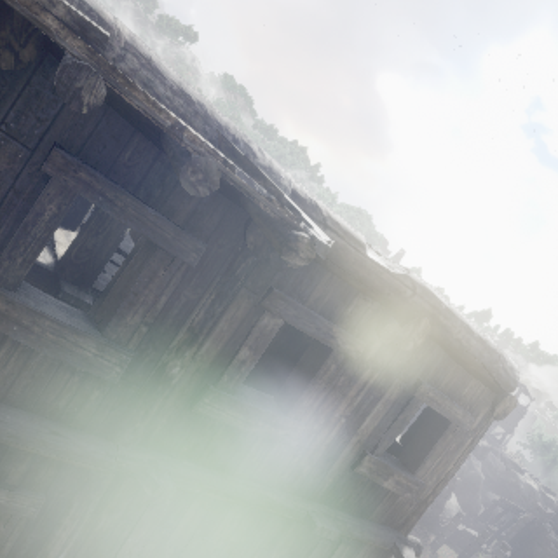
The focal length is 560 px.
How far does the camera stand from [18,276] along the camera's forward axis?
15.0 ft

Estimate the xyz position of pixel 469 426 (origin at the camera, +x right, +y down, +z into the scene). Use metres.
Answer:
(2.60, 2.00, 7.12)

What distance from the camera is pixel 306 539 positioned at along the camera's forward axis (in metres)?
6.71

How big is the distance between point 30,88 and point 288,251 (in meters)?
2.08

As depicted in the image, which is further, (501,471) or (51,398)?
(501,471)

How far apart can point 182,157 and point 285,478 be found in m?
4.07

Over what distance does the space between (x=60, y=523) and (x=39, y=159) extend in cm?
329

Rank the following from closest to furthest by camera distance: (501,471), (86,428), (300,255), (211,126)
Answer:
(300,255)
(211,126)
(86,428)
(501,471)

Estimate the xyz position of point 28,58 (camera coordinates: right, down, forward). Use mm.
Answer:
(-1590, -1373, 4196)

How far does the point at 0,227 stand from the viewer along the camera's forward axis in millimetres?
4457

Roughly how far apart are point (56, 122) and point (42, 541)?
3.74m

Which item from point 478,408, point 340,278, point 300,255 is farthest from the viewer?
point 478,408

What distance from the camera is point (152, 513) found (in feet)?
18.4

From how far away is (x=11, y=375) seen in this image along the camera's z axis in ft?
15.7

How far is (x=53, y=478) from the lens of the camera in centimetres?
515

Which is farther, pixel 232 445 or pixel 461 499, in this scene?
pixel 461 499

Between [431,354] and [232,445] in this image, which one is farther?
[431,354]

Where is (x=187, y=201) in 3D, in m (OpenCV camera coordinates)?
(-0.73, -0.59, 4.96)

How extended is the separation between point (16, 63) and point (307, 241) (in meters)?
2.22

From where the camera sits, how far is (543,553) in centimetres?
3670

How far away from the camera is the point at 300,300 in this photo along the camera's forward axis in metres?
5.63

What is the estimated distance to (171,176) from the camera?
4.86 metres

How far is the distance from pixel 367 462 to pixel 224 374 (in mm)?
2377
